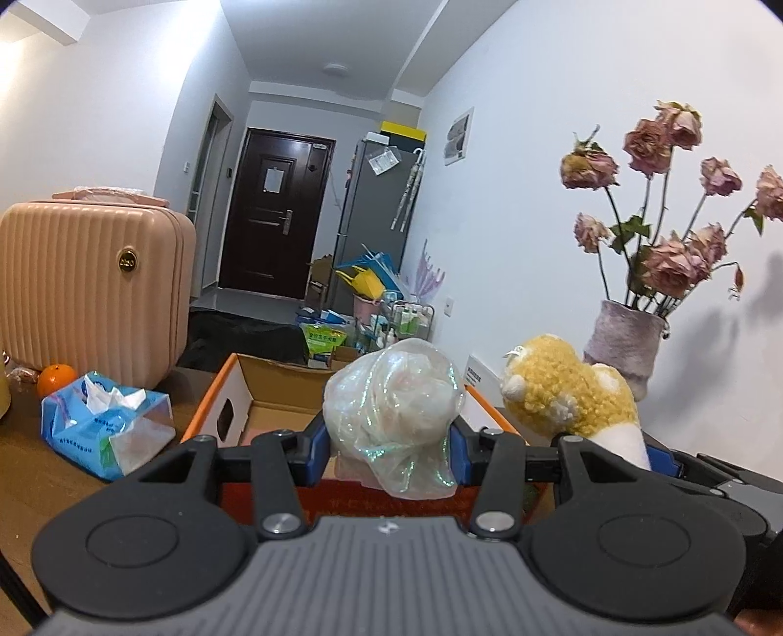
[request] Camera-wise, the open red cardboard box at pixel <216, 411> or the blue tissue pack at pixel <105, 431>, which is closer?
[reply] The blue tissue pack is closer to the camera.
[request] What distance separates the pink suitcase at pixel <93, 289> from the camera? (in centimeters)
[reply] I'd estimate 32.6 cm.
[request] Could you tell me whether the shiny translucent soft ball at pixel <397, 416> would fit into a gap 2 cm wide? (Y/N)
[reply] N
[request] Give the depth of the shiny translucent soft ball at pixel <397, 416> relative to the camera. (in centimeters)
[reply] The shiny translucent soft ball at pixel <397, 416> sits about 11.7 cm away.
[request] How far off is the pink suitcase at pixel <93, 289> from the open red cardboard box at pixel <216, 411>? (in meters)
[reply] Somewhere around 0.220 m.
